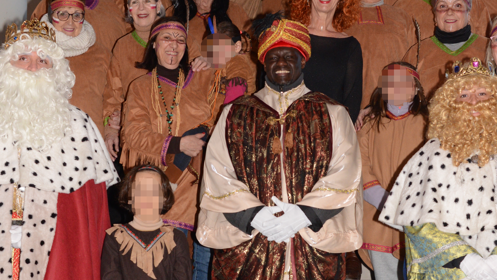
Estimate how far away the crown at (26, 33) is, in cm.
483.2
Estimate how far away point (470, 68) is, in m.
4.620
